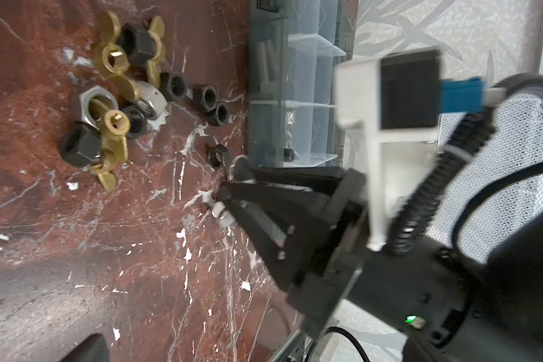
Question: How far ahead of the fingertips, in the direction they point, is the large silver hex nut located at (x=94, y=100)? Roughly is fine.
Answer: 11 centimetres.

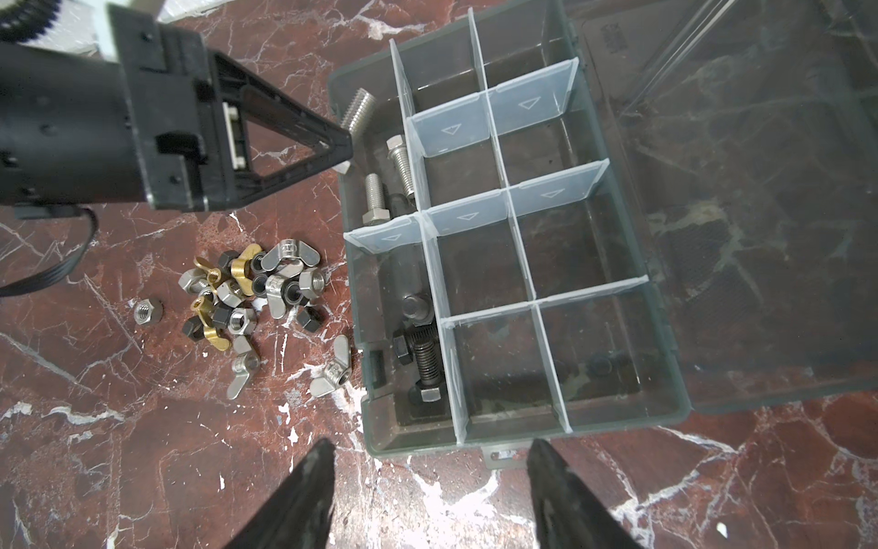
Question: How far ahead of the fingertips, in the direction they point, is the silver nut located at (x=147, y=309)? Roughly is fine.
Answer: 22 centimetres.

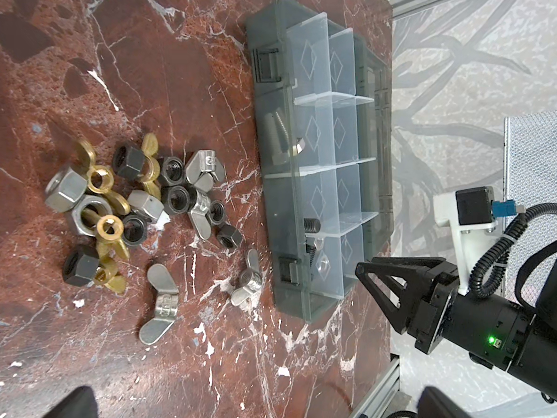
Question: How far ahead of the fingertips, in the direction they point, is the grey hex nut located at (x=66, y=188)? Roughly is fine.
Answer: 10 centimetres.

